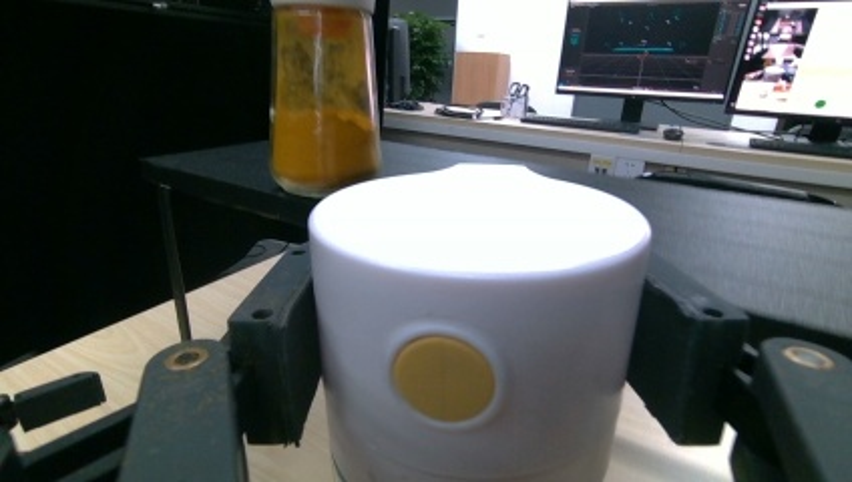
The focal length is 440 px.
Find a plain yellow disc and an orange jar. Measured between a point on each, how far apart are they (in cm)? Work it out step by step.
Plain yellow disc: at (445, 382), depth ≈ 6.1 cm
Orange jar: at (324, 113), depth ≈ 23.7 cm
Gap in the image plane ≈ 10.6 cm
Depth gap = 23.7 - 6.1 = 17.6 cm
Total distance = √(gap in the image plane² + depth gap²) = √(10.6² + 17.6²) = 20.5 cm
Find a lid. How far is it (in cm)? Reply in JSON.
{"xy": [471, 219], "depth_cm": 7.1}
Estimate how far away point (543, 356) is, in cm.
6.1
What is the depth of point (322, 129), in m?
0.24
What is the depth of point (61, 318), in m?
1.20
